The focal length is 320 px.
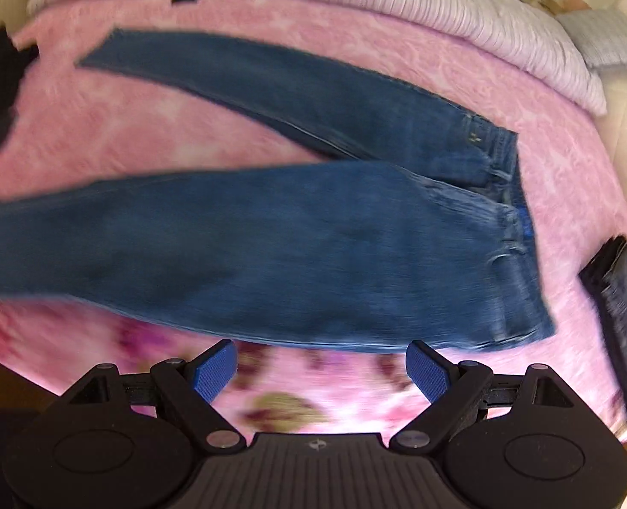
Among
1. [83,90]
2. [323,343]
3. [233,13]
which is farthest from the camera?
[233,13]

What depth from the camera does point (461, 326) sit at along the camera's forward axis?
1.118ft

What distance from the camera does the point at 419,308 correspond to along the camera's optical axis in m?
0.344

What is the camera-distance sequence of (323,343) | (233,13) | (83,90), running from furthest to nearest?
(233,13) > (83,90) > (323,343)

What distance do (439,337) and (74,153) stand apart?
546 mm

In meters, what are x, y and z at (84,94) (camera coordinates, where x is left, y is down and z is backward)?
(0.395, -0.284, -0.397)

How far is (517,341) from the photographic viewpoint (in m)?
0.350

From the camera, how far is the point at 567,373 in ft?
1.171

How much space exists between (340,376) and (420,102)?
18.83 inches

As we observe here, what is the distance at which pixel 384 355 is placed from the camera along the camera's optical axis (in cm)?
32.8

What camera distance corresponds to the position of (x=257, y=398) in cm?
29.8

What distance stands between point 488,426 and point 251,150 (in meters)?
0.408

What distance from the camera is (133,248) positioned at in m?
0.329

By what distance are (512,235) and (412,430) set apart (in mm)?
465

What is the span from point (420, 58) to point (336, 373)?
2.210 ft

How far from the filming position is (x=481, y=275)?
1.269 ft

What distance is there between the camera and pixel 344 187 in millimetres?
384

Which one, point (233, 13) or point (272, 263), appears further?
point (233, 13)

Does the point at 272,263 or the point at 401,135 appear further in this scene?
the point at 401,135

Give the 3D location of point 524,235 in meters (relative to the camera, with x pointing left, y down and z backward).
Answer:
(-0.339, -0.036, -0.436)

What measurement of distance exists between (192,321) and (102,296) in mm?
114

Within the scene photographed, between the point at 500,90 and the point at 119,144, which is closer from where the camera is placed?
the point at 119,144

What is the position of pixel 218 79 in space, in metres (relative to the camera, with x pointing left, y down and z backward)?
(0.156, -0.287, -0.452)
